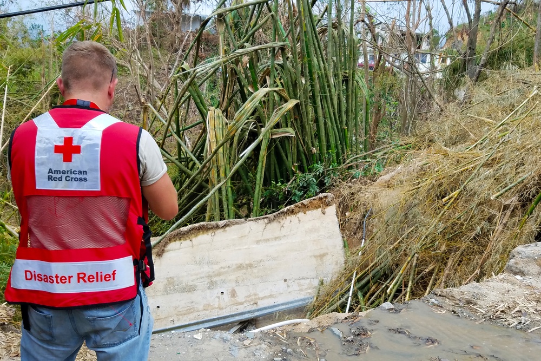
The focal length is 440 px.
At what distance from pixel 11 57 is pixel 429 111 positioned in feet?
19.2

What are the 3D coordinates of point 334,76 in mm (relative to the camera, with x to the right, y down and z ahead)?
(656, -1064, 4535)

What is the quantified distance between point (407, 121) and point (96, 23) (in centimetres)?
400

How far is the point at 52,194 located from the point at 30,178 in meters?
0.08

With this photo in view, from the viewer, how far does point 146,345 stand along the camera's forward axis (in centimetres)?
146

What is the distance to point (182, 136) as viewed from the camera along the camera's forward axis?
15.5 feet

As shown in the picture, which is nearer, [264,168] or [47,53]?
[264,168]

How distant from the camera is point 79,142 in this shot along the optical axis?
1256 millimetres

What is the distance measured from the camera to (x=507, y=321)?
227 centimetres

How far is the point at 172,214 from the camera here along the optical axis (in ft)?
4.80

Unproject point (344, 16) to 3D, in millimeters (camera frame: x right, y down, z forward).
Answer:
(866, -1908, 5156)

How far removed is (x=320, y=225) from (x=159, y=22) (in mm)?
6534

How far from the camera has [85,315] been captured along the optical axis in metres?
1.29

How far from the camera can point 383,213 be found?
11.7 ft

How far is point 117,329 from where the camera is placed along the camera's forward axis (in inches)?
53.0

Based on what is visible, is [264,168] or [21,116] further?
[21,116]

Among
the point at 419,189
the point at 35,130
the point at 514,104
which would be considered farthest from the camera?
the point at 514,104

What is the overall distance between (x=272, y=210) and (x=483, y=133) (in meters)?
2.07

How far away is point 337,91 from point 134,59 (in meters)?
3.63

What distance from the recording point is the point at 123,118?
6.46 m

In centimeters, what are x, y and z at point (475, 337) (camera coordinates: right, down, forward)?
(100, 77, 216)

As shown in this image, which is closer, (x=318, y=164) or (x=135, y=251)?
(x=135, y=251)

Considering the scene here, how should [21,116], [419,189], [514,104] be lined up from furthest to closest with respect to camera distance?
[21,116] > [514,104] > [419,189]
